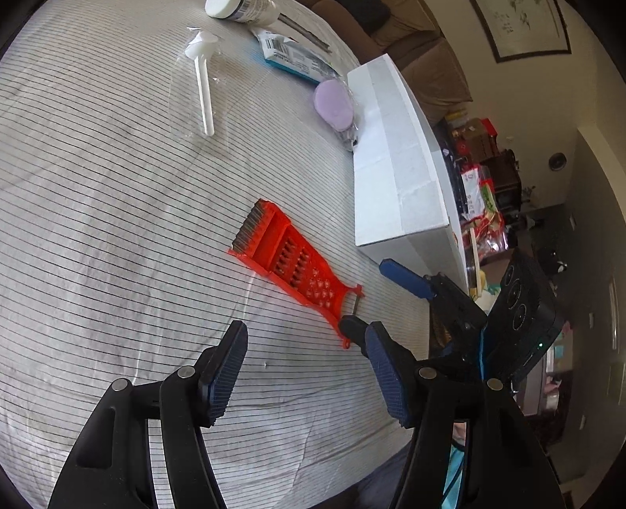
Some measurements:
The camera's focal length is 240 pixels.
**Question:** Quick sanity check: the white box located at (395, 162) more than 6 inches out from the camera? (yes/no)
**Answer:** yes

**Question:** distance from camera to the red grater-peeler located at (293, 270) in inches? Round it. Don't use digits.
**Answer:** seven inches

**Question:** Give the depth of the spot at pixel (301, 408) relative to the camera. (Unit: inches) Round it. Don't use digits.
**Answer:** seven inches

**Question:** The spot at pixel (208, 94) or the blue packet located at (292, 56), which one's closer?
**Answer:** the spot at pixel (208, 94)

**Question:** What's the depth to the white wrapped spoon located at (203, 81) in inches? Round it. Don't use digits.
**Answer:** six inches

**Question:** At what distance from the camera does the spot at pixel (381, 158) appear in inches? Round it. Don't use digits.
**Answer:** ten inches

